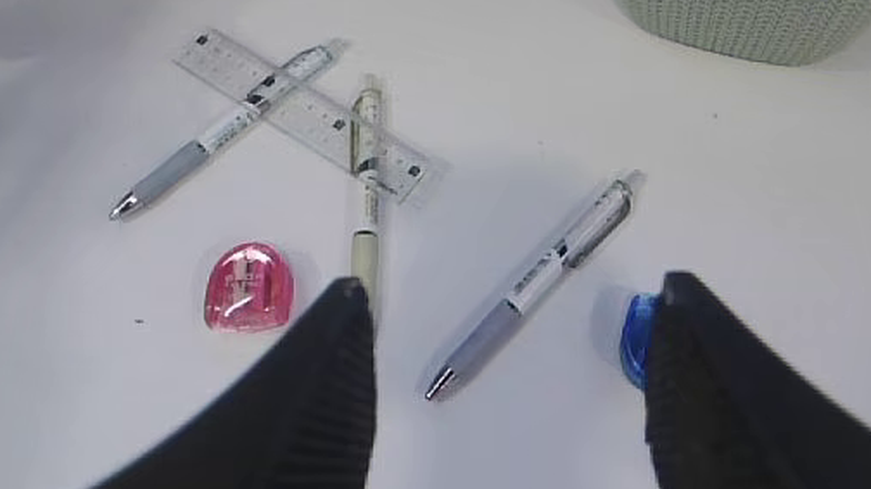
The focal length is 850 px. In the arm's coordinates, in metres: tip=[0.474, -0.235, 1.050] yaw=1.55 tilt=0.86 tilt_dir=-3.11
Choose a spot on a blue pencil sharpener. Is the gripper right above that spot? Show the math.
Blue pencil sharpener: at (635, 332)
Going straight down, the gripper lands at: (533, 445)
Error right in the picture ~ 0.046 m
Error up in the picture ~ 0.045 m
Picture right, in the arm's axes = (cos(yaw), sin(yaw)) = (cos(1.55), sin(1.55)) = (0.021, 1.000)
Picture up, in the arm's axes = (-sin(yaw), cos(yaw)) = (-1.000, 0.021)
Move = error right * picture right + error up * picture up = 0.046 * (0.021, 1.000) + 0.045 * (-1.000, 0.021) = (-0.044, 0.047) m
Target = tip + move = (0.474, -0.235) + (-0.044, 0.047) = (0.430, -0.188) m
Length of the move = sqrt((-0.044)**2 + 0.047**2) = 0.064 m
Lined up (within 0.02 m)? 0.064 >= 0.02, so no
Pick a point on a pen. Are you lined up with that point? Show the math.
Pen: at (536, 284)
Going straight down, the gripper lands at: (533, 445)
Error right in the picture ~ 0.004 m
Error up in the picture ~ 0.070 m
Picture right, in the arm's axes = (cos(yaw), sin(yaw)) = (cos(1.55), sin(1.55)) = (0.021, 1.000)
Picture up, in the arm's axes = (-sin(yaw), cos(yaw)) = (-1.000, 0.021)
Move = error right * picture right + error up * picture up = 0.004 * (0.021, 1.000) + 0.070 * (-1.000, 0.021) = (-0.070, 0.005) m
Target = tip + move = (0.474, -0.235) + (-0.070, 0.005) = (0.404, -0.230) m
Length of the move = sqrt((-0.070)**2 + 0.005**2) = 0.070 m
Lined up (within 0.02 m)? 0.070 >= 0.02, so no
